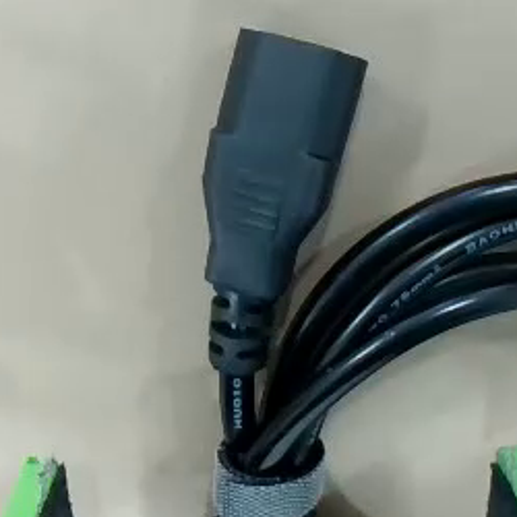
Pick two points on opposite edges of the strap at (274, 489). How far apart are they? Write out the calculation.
Real size ≈ 2.2 cm
Edges: (214, 489), (323, 489)
Apparent size = 323 - 214 = 109 px
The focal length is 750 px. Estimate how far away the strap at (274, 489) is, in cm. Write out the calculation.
Depth = focal length · real size / apparent size = 750 · 2.2 / 109 = 15.1 cm
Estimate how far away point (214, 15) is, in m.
0.130
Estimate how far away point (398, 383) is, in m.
0.157
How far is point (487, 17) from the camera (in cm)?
13.3
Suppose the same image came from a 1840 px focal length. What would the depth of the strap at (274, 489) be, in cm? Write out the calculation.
Depth = focal length · real size / apparent size = 1840 · 2.2 / 109 = 37.1 cm
